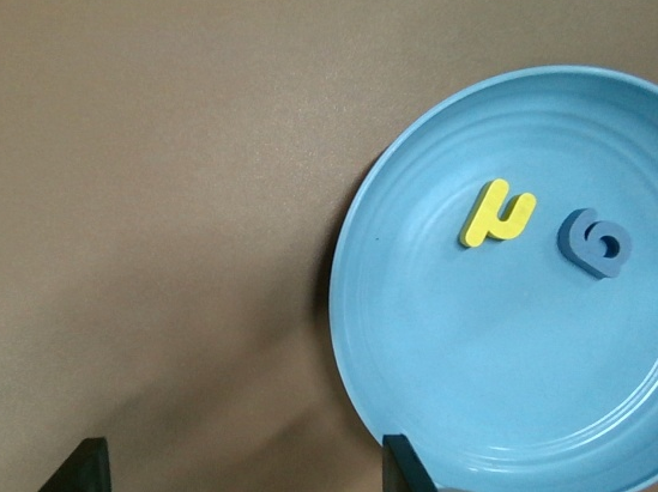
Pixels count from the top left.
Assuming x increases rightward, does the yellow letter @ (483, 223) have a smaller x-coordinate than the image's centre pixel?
no
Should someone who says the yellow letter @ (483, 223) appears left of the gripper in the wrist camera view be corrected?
yes
